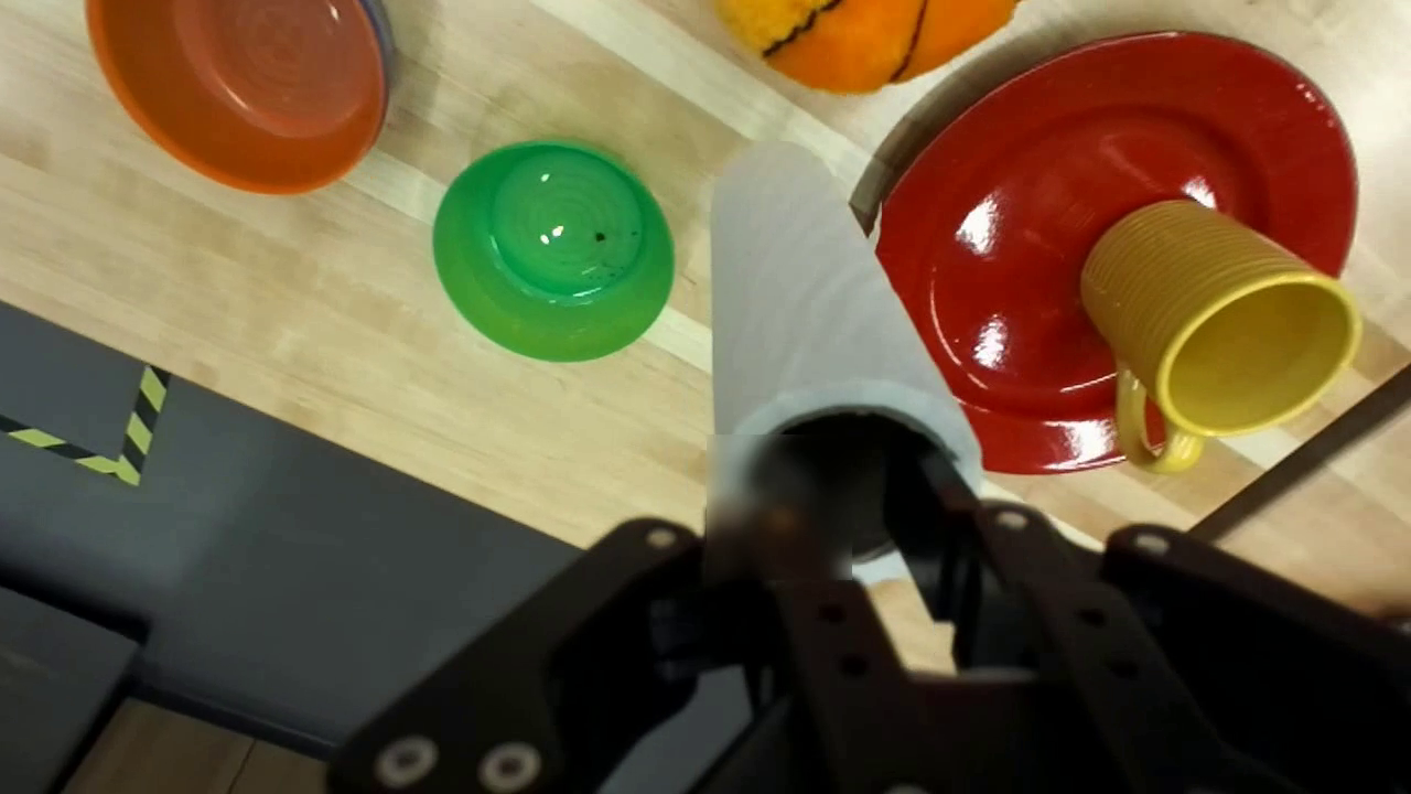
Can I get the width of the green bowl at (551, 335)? My estimate is 4.7 inches.
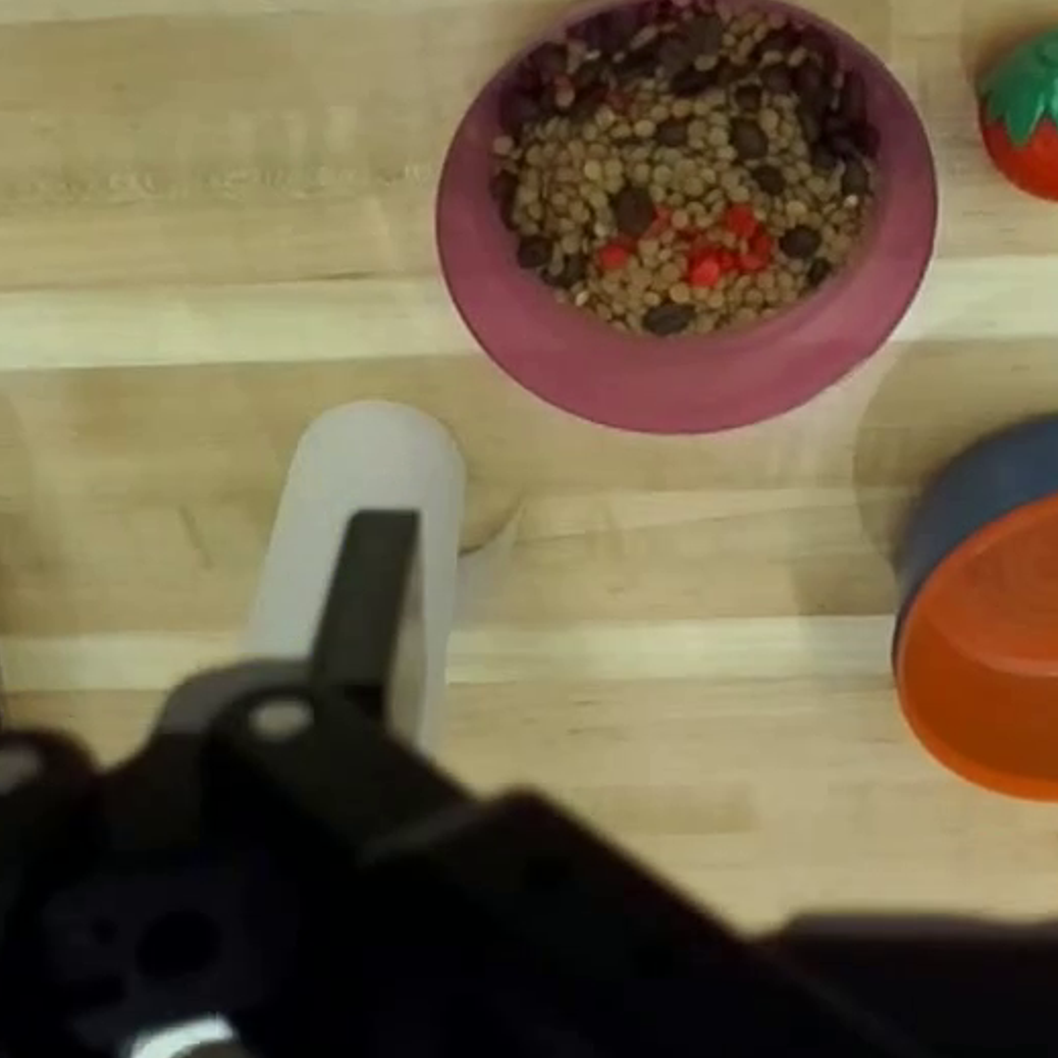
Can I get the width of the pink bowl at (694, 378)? My estimate is 4.7 inches.
